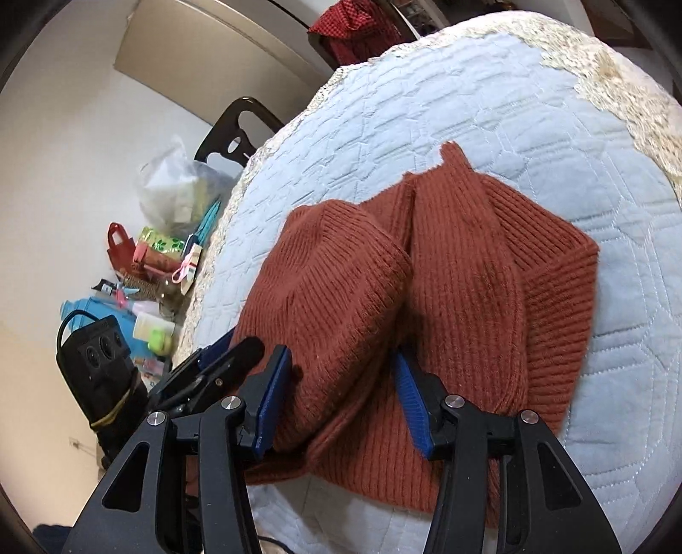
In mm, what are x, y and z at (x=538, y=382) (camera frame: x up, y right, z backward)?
(-39, 81, -78)

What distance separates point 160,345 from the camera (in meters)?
0.523

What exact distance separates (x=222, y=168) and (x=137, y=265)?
1.672ft

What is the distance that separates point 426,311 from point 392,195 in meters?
0.082

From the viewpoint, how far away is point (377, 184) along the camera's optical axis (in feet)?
0.684

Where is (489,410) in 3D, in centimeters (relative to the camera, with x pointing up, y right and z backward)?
(-4.8, 5.9, -8.2)

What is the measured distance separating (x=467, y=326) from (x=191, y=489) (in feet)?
0.774

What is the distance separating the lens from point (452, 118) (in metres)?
0.176

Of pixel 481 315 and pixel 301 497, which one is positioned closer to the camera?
pixel 481 315

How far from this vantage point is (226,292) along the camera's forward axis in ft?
1.144

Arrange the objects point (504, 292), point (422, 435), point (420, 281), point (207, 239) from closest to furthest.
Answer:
point (422, 435)
point (504, 292)
point (420, 281)
point (207, 239)

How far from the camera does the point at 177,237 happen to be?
2.858 feet

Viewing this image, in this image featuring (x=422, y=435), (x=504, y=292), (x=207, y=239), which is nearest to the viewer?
(x=422, y=435)

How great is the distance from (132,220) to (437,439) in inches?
44.82

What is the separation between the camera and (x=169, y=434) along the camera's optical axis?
0.198 feet

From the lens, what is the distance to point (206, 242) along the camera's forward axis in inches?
25.92

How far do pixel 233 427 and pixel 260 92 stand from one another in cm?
126.1

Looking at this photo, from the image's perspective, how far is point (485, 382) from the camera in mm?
88

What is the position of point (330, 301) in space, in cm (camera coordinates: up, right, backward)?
(-0.7, -0.4, -12.8)

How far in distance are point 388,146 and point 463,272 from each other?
169mm

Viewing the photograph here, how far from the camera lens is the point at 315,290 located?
0.141 meters

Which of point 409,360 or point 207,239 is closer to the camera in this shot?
point 409,360

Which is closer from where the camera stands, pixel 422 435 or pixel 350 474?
pixel 422 435
